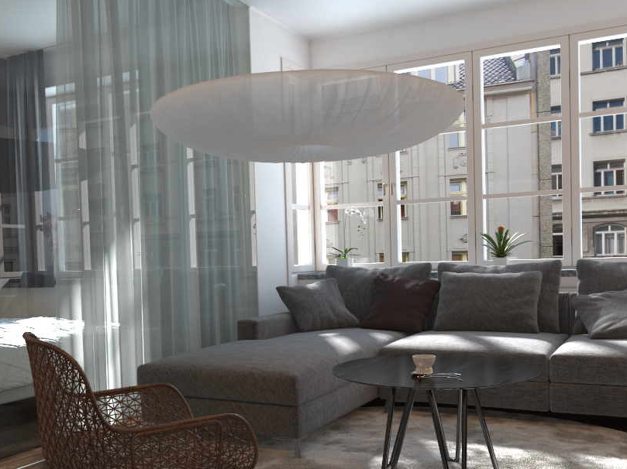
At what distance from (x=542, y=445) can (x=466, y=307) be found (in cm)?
130

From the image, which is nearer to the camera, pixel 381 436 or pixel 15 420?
pixel 15 420

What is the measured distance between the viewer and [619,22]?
4.87 m

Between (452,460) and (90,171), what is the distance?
2323 mm

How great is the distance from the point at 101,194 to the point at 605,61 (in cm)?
5936

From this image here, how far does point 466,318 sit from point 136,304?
206cm

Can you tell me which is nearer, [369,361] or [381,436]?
[369,361]

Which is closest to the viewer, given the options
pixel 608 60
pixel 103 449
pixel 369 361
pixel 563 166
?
pixel 103 449

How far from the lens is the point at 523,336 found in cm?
407

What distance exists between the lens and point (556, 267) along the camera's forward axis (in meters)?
4.47

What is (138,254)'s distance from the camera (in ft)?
12.8

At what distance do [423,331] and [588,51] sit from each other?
192ft

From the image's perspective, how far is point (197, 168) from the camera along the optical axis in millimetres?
4456

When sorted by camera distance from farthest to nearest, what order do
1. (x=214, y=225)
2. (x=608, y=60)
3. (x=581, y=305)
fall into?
1. (x=608, y=60)
2. (x=214, y=225)
3. (x=581, y=305)

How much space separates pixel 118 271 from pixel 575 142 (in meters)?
3.30

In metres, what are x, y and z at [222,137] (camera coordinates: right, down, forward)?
(-0.39, -0.42, 2.99)

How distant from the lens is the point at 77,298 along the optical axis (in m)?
3.48

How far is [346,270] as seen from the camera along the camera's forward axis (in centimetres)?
512

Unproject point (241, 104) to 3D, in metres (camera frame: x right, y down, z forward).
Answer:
(-0.28, -0.50, 2.71)

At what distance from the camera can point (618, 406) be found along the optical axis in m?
3.41

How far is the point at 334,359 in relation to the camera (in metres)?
3.56

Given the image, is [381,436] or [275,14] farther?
[275,14]

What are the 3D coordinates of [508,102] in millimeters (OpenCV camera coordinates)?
(16539, -11179, 59622)
